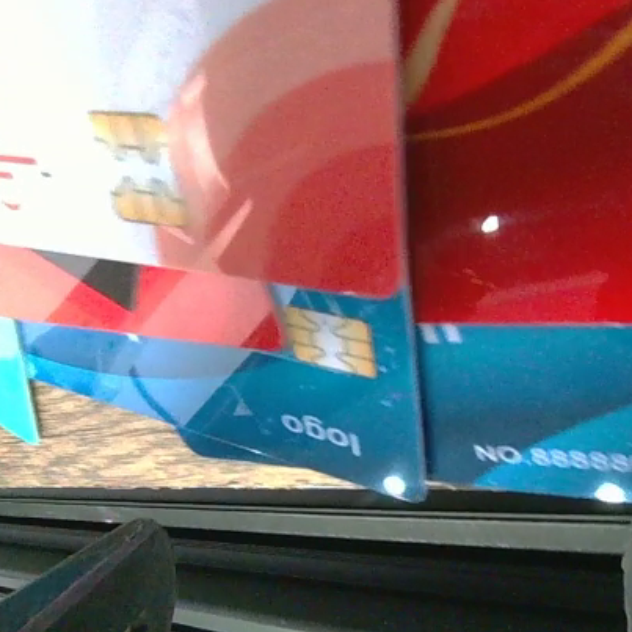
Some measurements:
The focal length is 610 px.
Which border of the image, left or right, is nearer to the glossy red card at column 598, row 148? right
Which thirds line could the gold chip at column 127, row 130 reach without crossing the centre of the frame: left or right? left
If a laser pointer held at the glossy red card at column 598, row 148 put its dot on the gold chip at column 127, row 130, in which direction across the image was it shining, right or left? left
With the gripper at the image centre, which of its sides is less likely to bump the number at column 599, row 461, left or right? left
